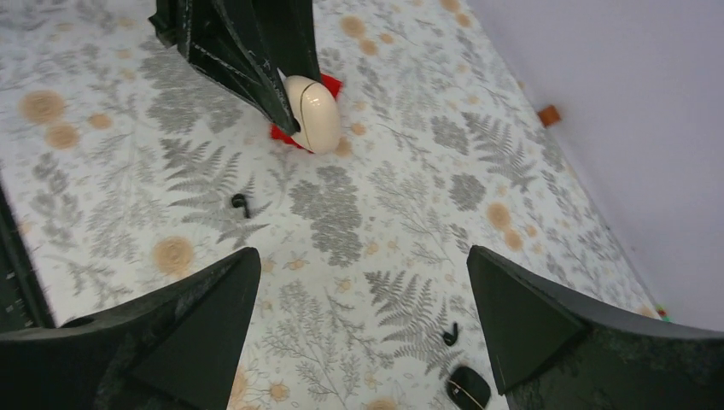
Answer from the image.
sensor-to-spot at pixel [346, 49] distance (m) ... 0.543
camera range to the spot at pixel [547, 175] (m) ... 0.592
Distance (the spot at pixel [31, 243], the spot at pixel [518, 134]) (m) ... 0.644
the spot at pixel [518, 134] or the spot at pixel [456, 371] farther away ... spot at pixel [518, 134]
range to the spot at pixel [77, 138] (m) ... 0.398
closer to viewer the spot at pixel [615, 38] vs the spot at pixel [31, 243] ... spot at pixel [31, 243]
